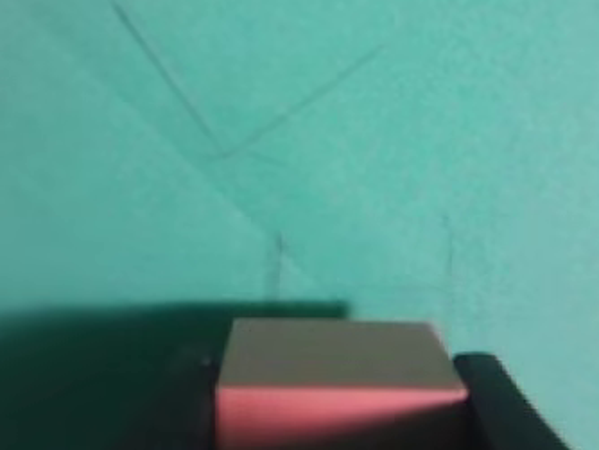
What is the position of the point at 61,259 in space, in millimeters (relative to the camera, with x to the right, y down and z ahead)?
(-37, 5, 142)

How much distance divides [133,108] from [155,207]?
0.053 ft

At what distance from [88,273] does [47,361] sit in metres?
0.015

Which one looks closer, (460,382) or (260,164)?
(460,382)

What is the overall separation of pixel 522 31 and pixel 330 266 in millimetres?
51

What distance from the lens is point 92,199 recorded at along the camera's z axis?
0.142 m

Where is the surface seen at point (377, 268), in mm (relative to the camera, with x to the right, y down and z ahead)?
(13, 7, 148)

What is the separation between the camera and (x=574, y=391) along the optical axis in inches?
6.10

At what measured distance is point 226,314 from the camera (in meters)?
0.146

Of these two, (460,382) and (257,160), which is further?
(257,160)

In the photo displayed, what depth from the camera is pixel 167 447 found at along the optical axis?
93 millimetres

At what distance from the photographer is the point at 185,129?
14.1cm

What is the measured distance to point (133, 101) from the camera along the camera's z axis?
14.0 cm

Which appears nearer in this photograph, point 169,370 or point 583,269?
point 169,370

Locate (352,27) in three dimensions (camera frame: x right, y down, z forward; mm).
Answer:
(9, -32, 142)

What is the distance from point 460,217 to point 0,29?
0.261 feet

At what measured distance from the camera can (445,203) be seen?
0.148 m

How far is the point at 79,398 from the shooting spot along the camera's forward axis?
0.480ft

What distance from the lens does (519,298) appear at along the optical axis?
151 millimetres

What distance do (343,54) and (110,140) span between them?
0.131ft
